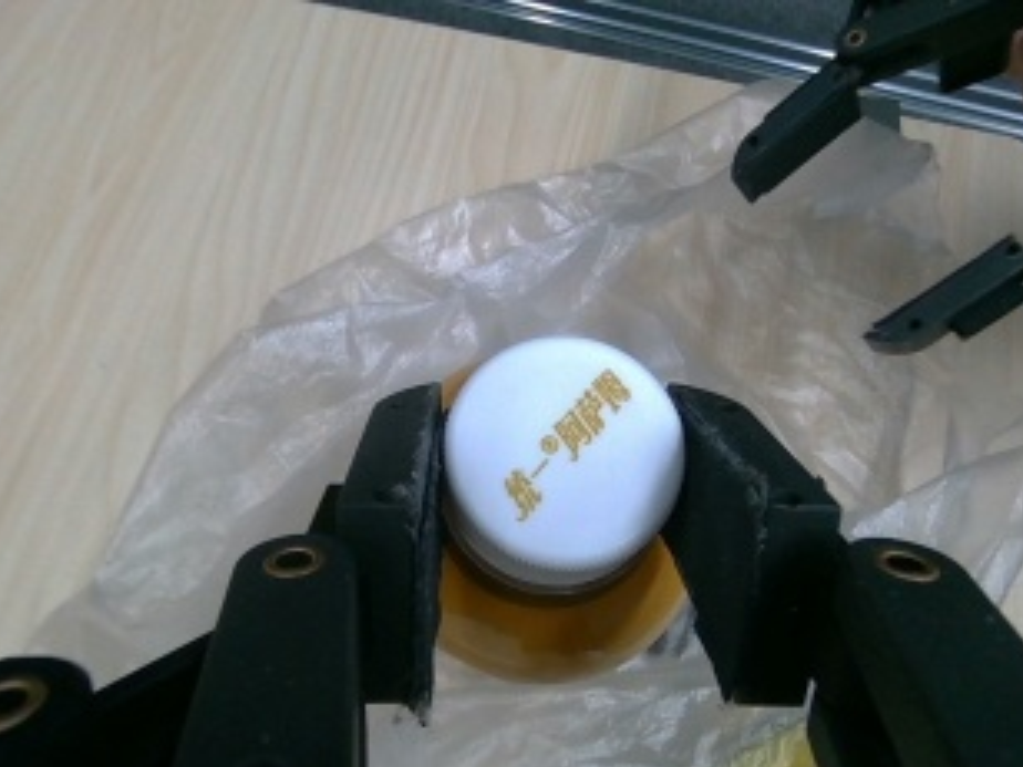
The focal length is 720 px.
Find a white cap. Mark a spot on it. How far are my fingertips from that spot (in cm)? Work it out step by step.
Where the fingertips would meet: pixel (553, 446), depth ≈ 11.4 cm
White cap: pixel (562, 456), depth ≈ 9.2 cm
Ahead = object depth - fingertip depth = 9.2 - 11.4 = -2.2 cm
Right of the fingertips ≈ -0.1 cm
Down from the fingertips ≈ 0.0 cm
Distance = √(ahead² + right² + down²) = √((-2.2)² + (-0.1)² + 0.0²) = 2.2 cm
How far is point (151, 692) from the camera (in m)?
0.065
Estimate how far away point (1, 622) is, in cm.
26.1
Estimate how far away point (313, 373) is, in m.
0.228
